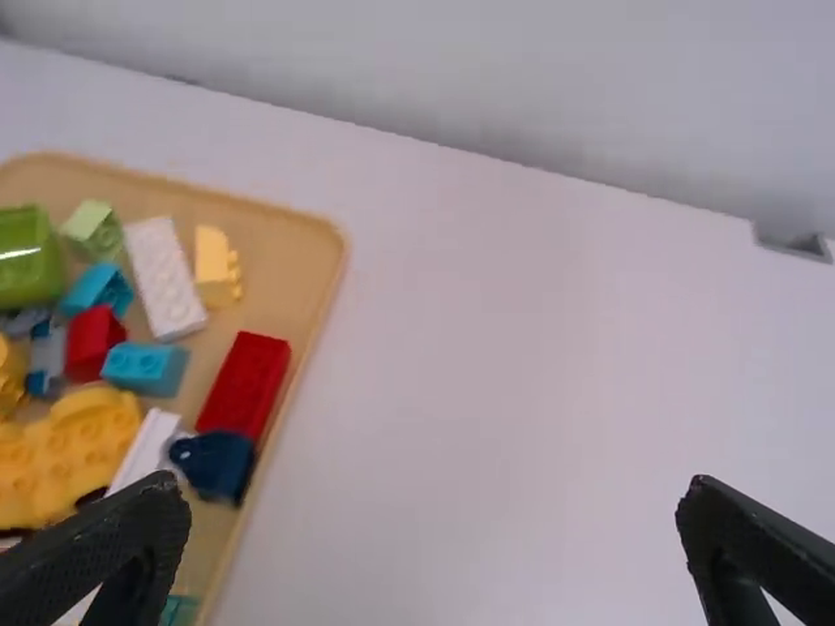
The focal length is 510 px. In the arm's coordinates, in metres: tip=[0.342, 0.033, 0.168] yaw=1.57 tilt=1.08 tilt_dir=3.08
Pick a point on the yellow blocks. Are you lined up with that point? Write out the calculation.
Yellow blocks: pixel (78, 449)
Spot straight below the gripper: (388, 615)
Error right in the image ≈ -0.164 m
Error up in the image ≈ 0.071 m
Image right, in the arm's axes = (cos(yaw), sin(yaw)) = (cos(1.57), sin(1.57)) = (0.001, 1.000)
Image up, in the arm's axes = (-sin(yaw), cos(yaw)) = (-1.000, 0.001)
Move = error right · image right + error up · image up = -0.164 · (0.001, 1.000) + 0.071 · (-1.000, 0.001) = (-0.071, -0.164) m
New position = tip + move = (0.342, 0.033) + (-0.071, -0.164) = (0.271, -0.131) m
Length of the move = √((-0.071)² + (-0.164)²) = 0.179 m
Lined up (within 0.02 m)? 0.179 ≥ 0.02, so no
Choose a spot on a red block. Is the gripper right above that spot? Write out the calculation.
Red block: pixel (247, 381)
Spot straight below the gripper: (388, 615)
Error right in the image ≈ -0.086 m
Error up in the image ≈ 0.113 m
Image right, in the arm's axes = (cos(yaw), sin(yaw)) = (cos(1.57), sin(1.57)) = (0.001, 1.000)
Image up, in the arm's axes = (-sin(yaw), cos(yaw)) = (-1.000, 0.001)
Move = error right · image right + error up · image up = -0.086 · (0.001, 1.000) + 0.113 · (-1.000, 0.001) = (-0.113, -0.086) m
New position = tip + move = (0.342, 0.033) + (-0.113, -0.086) = (0.229, -0.053) m
Length of the move = √((-0.113)² + (-0.086)²) = 0.142 m
Lined up (within 0.02 m)? 0.142 ≥ 0.02, so no
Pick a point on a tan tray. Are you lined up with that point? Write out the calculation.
Tan tray: pixel (285, 241)
Spot straight below the gripper: (388, 615)
Error right in the image ≈ -0.086 m
Error up in the image ≈ 0.237 m
Image right, in the arm's axes = (cos(yaw), sin(yaw)) = (cos(1.57), sin(1.57)) = (0.001, 1.000)
Image up, in the arm's axes = (-sin(yaw), cos(yaw)) = (-1.000, 0.001)
Move = error right · image right + error up · image up = -0.086 · (0.001, 1.000) + 0.237 · (-1.000, 0.001) = (-0.237, -0.086) m
New position = tip + move = (0.342, 0.033) + (-0.237, -0.086) = (0.105, -0.053) m
Length of the move = √((-0.237)² + (-0.086)²) = 0.252 m
Lined up (within 0.02 m)? 0.252 ≥ 0.02, so no
